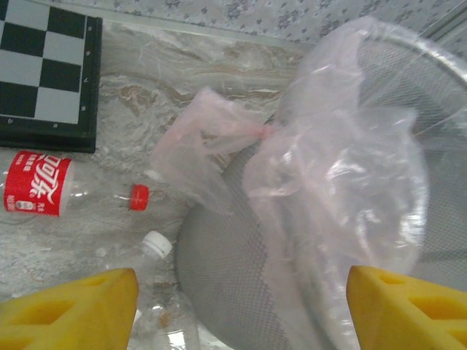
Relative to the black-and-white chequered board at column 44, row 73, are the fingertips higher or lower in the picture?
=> Lower
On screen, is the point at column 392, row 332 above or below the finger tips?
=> Below
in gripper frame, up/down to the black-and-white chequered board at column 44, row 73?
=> Up: 3.8 cm
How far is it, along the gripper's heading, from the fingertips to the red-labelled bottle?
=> Roughly 16.6 cm
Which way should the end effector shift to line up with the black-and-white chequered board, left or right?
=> Left
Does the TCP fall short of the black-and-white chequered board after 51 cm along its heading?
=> No
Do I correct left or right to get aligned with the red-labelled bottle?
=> Left
